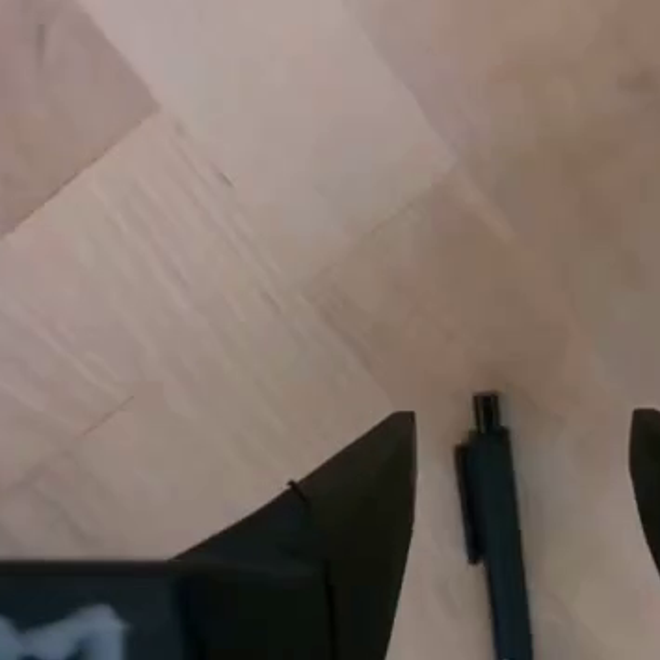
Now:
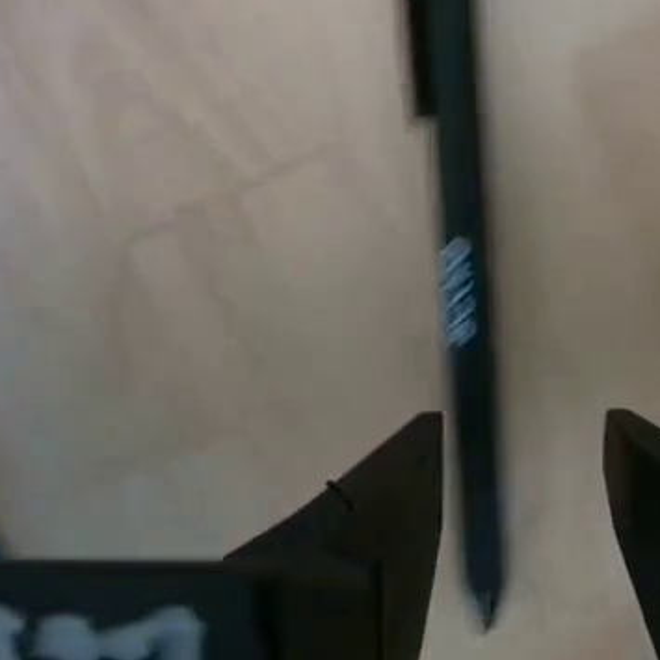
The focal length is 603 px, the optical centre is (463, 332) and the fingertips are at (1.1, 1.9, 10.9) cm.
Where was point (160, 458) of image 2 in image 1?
out of view
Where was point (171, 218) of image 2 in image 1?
[22, 478]
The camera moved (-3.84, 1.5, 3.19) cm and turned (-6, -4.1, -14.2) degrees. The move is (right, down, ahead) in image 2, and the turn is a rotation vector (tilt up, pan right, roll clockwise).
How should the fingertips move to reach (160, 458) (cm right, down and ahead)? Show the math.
Match in image 1: out of view, so can't triangulate
Depth ~ 12.8 cm
Right of the camera = (x - centre x) * depth / focal length = (160 - 463) * 12.8 / 603 = -6.4 cm
Down from the camera = (y - centre y) * depth / focal length = (458 - 332) * 12.8 / 603 = 2.7 cm
Offset = (right, down, depth) - fingertips = (-6.4, 2.7, 12.8) - (1.1, 1.9, 10.9) = (-7.5, 0.8, 1.9) cm
Is that point where the fingertips would close? no
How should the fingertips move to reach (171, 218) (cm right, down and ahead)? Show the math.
Match in image 1: (22, 478)
Lens distortion: small
Without the rotation = (22, 478) rotated by (6, 4.1, 14.2) degrees = (76, 308)
Parallax in x = 76 - 171 = -95 px
Pixels from centre = 76 - 463 = -387 px
Depth = (focal length * move right - pixels from centre * move ahead) / parallax = (603 * (-3.84) - (-387) * 3.19) / (-95) = (-2315.52 - (-1234.53)) / (-95) = -1080.99 / (-95) = 11.4 cm
Right of the camera = (x - centre x) * depth / focal length = (171 - 463) * 11.4 / 603 = -5.5 cm
Down from the camera = (y - centre y) * depth / focal length = (218 - 332) * 11.4 / 603 = -2.2 cm
Offset = (right, down, depth) - fingertips = (-5.5, -2.2, 11.4) - (1.1, 1.9, 10.9) = (-6.6, -4.1, 0.5) cm
Is that point where the fingertips would close? no
